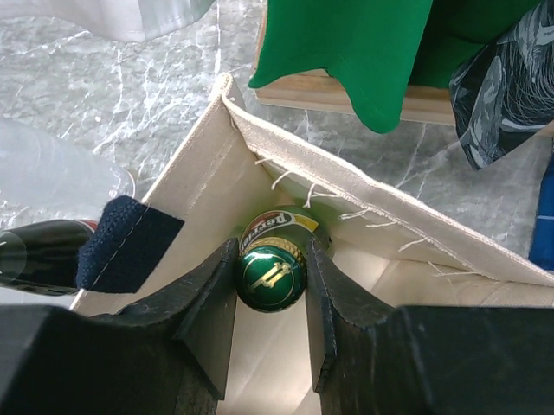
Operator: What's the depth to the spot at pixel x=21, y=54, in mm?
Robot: 444mm
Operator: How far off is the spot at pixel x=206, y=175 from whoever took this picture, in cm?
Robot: 14.6cm
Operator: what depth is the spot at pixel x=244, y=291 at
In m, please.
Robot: 0.088m
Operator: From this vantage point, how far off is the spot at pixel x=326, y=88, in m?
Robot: 0.343m
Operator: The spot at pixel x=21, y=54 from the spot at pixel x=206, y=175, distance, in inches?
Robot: 18.5in
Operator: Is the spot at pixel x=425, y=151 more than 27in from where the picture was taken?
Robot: no
